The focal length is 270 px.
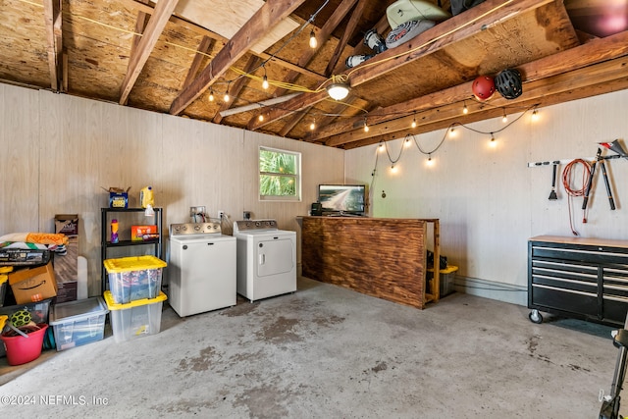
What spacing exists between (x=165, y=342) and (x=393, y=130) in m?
4.27

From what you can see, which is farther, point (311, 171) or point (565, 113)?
point (311, 171)

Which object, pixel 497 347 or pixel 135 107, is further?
pixel 135 107

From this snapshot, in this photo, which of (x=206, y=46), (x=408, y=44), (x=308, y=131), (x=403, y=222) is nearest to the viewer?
(x=408, y=44)

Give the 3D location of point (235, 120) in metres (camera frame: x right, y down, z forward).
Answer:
(-1.29, -1.48, 4.50)

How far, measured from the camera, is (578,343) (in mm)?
2580

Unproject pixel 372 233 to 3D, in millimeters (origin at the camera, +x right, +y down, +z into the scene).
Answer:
(849, 342, 3949)

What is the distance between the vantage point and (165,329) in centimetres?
290

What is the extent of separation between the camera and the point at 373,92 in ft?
12.8

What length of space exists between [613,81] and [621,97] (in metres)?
0.27

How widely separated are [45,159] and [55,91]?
0.77 meters

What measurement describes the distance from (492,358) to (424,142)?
347cm

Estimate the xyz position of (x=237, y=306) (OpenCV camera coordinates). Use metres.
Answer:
(-0.99, 1.27, 3.55)

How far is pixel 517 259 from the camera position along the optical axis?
3754mm

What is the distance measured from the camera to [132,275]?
271 cm

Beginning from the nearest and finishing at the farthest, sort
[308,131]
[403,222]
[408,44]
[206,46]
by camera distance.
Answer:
[408,44], [206,46], [403,222], [308,131]

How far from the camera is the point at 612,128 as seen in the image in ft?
10.2

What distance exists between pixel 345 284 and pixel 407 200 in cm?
192

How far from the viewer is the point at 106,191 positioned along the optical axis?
3359 mm

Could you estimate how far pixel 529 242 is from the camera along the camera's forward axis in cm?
307

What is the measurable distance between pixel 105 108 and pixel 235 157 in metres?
1.75

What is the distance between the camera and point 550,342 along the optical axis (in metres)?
2.60

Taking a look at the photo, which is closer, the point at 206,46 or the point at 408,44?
the point at 408,44
